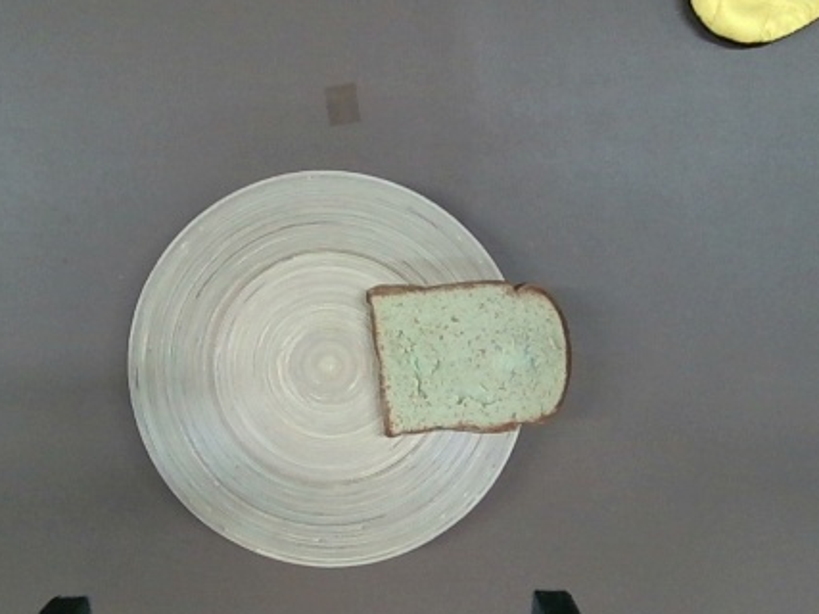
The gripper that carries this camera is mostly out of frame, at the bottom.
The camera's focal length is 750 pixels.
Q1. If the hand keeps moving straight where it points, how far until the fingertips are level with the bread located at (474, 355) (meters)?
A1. Approx. 0.378 m.

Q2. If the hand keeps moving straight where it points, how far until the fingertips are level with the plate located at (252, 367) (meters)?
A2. Approx. 0.425 m.

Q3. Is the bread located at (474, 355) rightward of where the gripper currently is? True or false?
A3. True

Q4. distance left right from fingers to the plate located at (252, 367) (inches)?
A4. Just about 3.1 in left.

